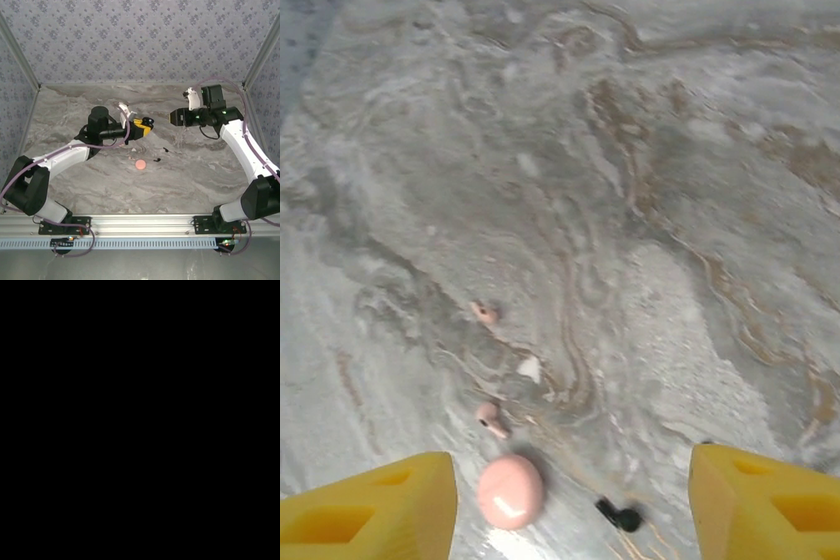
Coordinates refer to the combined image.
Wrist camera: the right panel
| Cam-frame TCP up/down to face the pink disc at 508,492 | down |
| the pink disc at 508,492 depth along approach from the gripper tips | 0.16 metres |
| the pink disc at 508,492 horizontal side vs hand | left |
